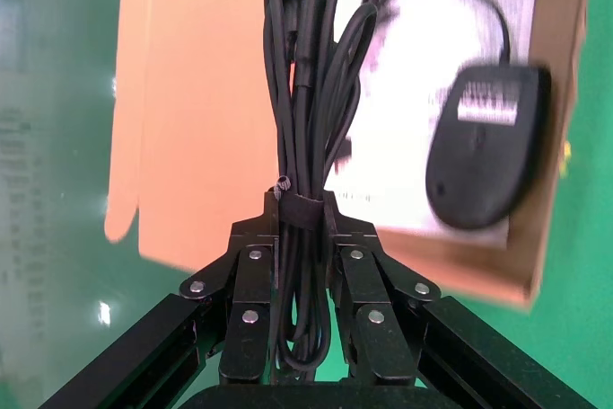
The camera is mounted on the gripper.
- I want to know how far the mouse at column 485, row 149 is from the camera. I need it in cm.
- Maybe 23.7 cm.
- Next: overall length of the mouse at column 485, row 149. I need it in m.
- Looks like 0.103 m.
